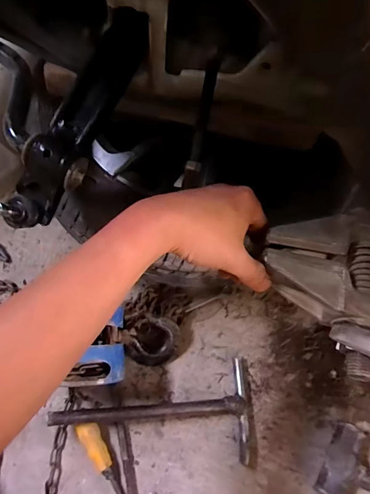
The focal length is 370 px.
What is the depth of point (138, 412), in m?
0.549
